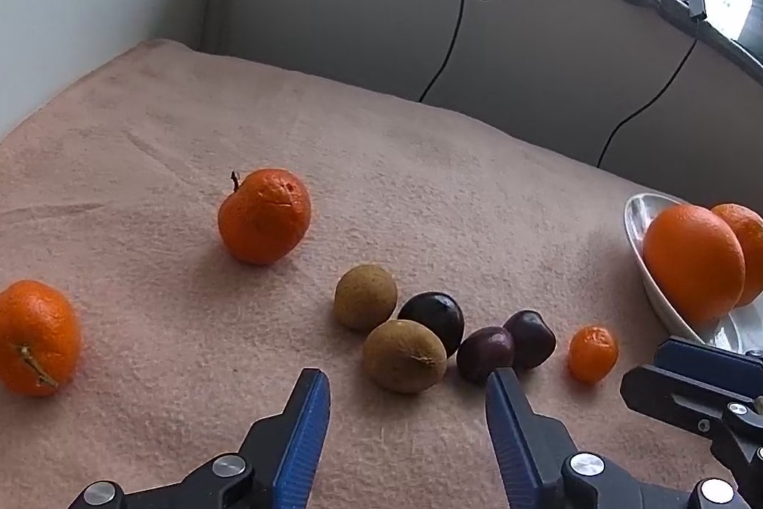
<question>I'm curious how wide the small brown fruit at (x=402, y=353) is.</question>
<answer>For the small brown fruit at (x=402, y=353), the width is 30 millimeters.</answer>
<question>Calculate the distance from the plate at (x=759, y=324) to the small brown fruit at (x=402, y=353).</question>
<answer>From the plate at (x=759, y=324) to the small brown fruit at (x=402, y=353) it is 298 millimeters.</answer>
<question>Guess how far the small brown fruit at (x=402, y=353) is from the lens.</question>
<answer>The estimated depth of the small brown fruit at (x=402, y=353) from the camera is 152 millimeters.</answer>
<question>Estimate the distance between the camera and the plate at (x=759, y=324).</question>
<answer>From the lens, the plate at (x=759, y=324) is about 268 millimeters away.</answer>
